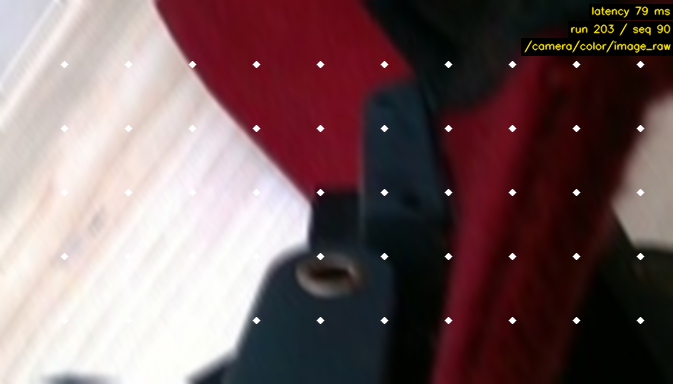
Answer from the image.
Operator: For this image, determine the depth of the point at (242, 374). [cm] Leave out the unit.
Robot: 6.3
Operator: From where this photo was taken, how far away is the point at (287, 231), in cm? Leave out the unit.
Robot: 20.7
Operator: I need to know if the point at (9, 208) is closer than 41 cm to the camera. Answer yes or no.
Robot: yes
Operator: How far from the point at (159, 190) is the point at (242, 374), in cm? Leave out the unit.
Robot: 16.7
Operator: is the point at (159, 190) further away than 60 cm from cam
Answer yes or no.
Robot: no
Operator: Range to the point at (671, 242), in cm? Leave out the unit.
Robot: 17.4
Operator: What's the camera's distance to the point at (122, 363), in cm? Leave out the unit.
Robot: 20.9
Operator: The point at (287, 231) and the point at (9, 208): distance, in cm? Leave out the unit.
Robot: 8.7
